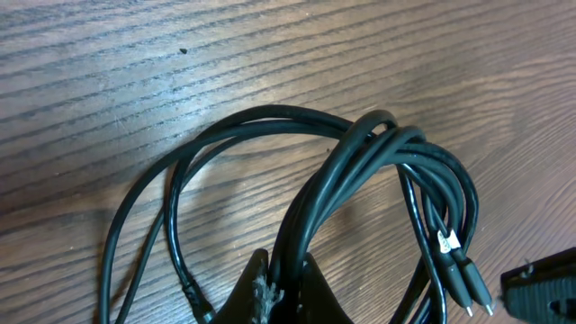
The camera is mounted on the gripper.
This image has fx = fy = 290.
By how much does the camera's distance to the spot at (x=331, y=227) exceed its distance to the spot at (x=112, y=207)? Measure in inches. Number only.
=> 2.4
